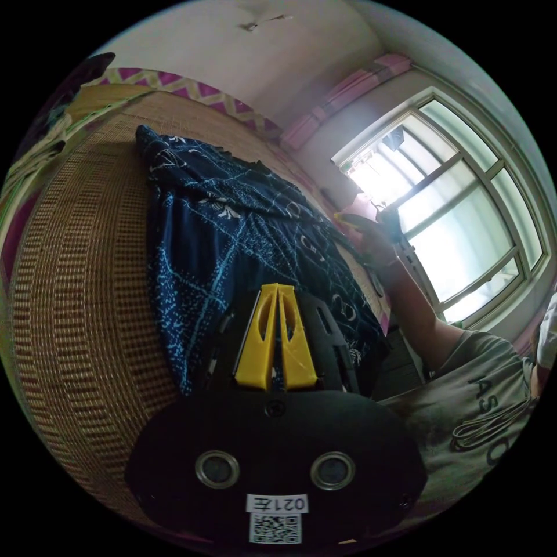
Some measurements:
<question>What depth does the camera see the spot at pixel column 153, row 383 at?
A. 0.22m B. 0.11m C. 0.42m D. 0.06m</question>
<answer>B.</answer>
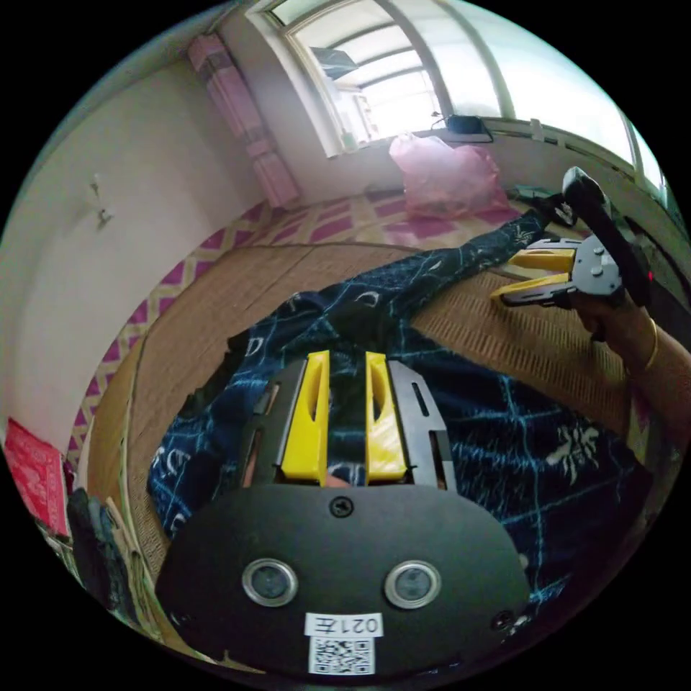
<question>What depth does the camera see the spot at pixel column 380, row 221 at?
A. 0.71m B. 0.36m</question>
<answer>A.</answer>
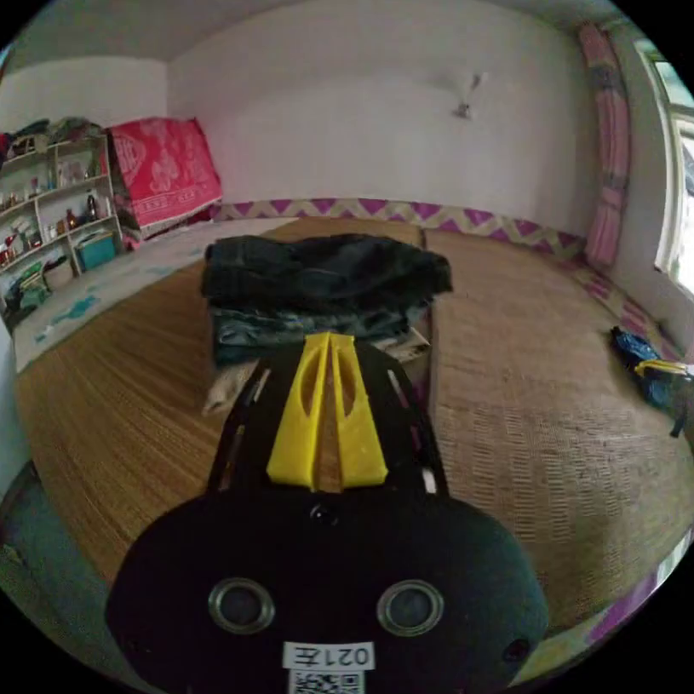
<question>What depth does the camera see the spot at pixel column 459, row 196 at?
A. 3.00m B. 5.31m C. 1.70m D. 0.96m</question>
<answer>C.</answer>
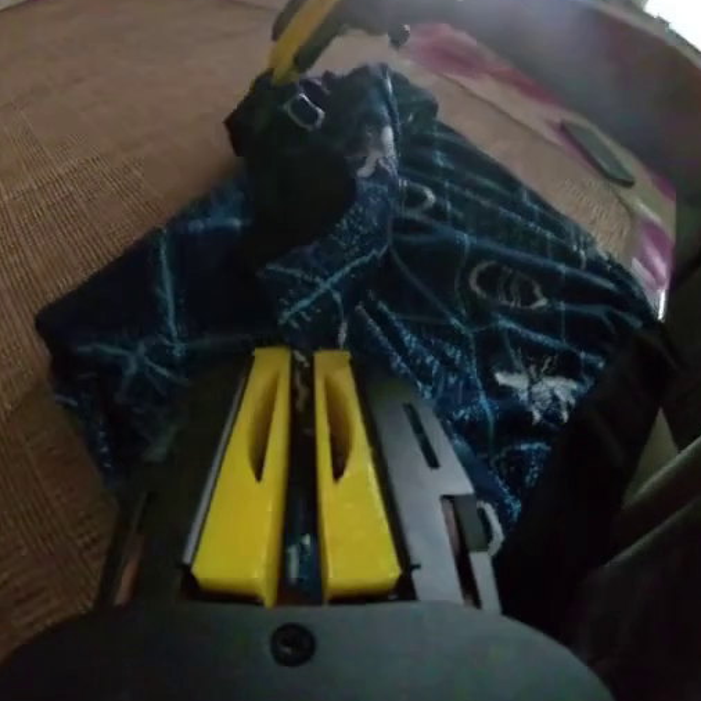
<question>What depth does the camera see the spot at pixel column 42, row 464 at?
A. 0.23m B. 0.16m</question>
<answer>A.</answer>
